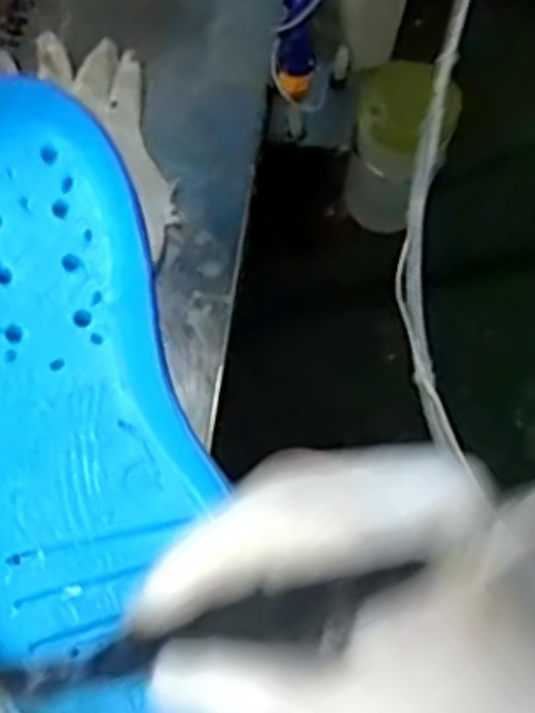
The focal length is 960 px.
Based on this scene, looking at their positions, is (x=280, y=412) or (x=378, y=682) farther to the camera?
(x=280, y=412)

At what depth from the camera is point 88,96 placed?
0.642 meters

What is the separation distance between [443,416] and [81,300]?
0.605 ft

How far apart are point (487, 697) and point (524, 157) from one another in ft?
4.367

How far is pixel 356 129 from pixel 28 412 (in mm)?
514

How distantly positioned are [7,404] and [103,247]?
0.065 m

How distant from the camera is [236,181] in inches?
25.68

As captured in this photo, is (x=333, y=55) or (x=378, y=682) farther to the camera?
(x=333, y=55)

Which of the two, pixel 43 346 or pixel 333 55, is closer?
pixel 43 346

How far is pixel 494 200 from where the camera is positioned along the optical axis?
145.9 cm

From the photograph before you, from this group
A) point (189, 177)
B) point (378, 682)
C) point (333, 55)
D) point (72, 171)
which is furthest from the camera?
point (333, 55)

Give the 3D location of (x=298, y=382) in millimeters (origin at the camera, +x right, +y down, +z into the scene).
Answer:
(35, 31, 1096)

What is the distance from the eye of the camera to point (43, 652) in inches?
11.99

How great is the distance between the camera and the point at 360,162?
0.777 meters

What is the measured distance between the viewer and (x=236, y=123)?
67.1cm

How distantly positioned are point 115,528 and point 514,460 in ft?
3.745

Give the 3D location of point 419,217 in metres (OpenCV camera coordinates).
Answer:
(0.075, -0.069, 0.479)

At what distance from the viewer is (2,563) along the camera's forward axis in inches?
12.23

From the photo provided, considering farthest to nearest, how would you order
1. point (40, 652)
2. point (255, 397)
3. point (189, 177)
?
point (255, 397), point (189, 177), point (40, 652)

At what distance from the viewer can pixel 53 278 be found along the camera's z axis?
13.25 inches

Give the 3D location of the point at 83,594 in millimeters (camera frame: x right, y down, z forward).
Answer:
(-61, 80, 316)

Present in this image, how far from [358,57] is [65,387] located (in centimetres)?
80.8

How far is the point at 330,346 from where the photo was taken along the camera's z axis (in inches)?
42.80
